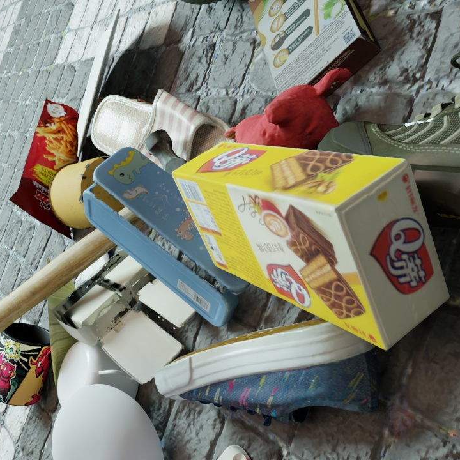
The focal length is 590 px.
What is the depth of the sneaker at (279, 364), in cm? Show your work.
Edge pixels: (157, 388), (373, 361)
Real span parallel to the image plane ≈ 18.9 cm
Span in pixels = √((373 - 157)² + (388 - 361)²) = 218 px
Depth = focal length · real span / span in pixels = 590 · 18.9 / 218 = 51.2 cm
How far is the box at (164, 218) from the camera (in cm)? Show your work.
Edge pixels: (94, 169), (241, 292)
Real span parallel to the image plane ≈ 20.4 cm
Span in pixels = √((241 - 94)² + (292 - 169)²) = 192 px
Depth = focal length · real span / span in pixels = 590 · 20.4 / 192 = 62.7 cm
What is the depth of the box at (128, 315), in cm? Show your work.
Edge pixels: (85, 281), (177, 357)
Real span parallel to the image plane ≈ 13.9 cm
Span in pixels = √((177 - 85)² + (357 - 281)²) = 119 px
Depth = focal length · real span / span in pixels = 590 · 13.9 / 119 = 68.9 cm
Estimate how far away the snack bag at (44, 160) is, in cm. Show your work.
Edge pixels: (50, 100), (41, 222)
Real span parallel to the image plane ≈ 20.5 cm
Span in pixels = √((50 - 41)² + (222 - 100)²) = 122 px
Depth = focal length · real span / span in pixels = 590 · 20.5 / 122 = 99.1 cm
